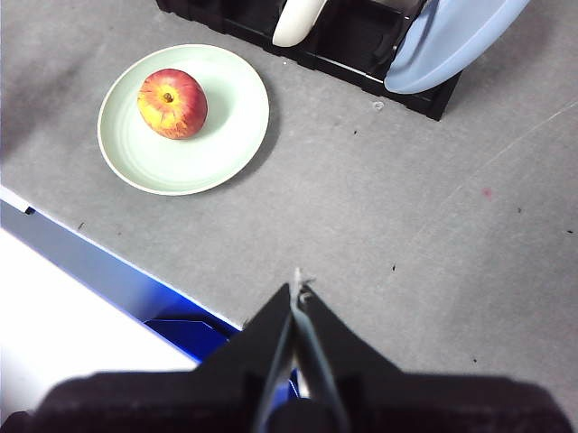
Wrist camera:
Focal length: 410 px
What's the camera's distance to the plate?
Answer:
19.2 in.
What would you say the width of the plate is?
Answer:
7.8 in.
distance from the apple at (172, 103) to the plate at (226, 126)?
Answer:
2.9 in.
